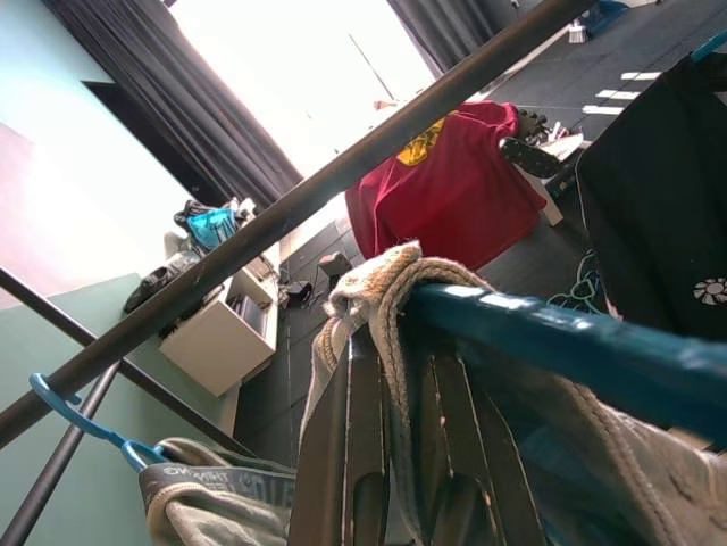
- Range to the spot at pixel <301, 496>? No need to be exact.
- 66 mm.
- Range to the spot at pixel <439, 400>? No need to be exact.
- 75 mm.
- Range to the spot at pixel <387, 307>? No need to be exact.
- 86 mm.
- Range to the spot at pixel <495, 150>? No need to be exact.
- 1232 mm.
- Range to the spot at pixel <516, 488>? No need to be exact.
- 65 mm.
